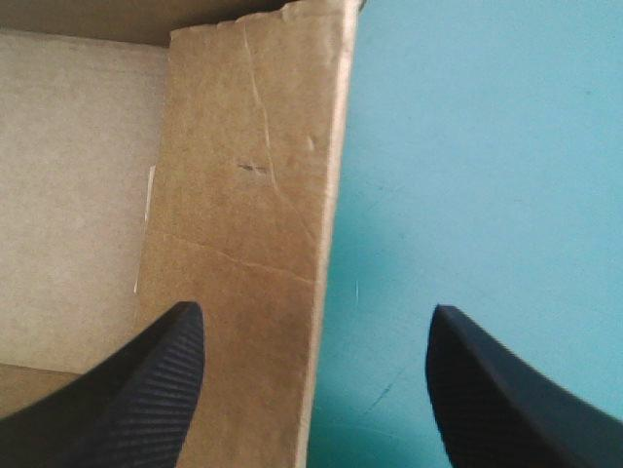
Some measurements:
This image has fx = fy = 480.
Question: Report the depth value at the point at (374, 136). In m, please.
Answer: About 0.252 m

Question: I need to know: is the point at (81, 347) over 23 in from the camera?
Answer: No

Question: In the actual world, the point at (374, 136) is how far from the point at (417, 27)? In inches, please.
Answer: About 2.4 in

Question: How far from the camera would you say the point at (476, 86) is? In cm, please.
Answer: About 25.1 cm

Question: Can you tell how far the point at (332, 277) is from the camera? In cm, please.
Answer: About 25.4 cm

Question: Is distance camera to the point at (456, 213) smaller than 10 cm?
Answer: No

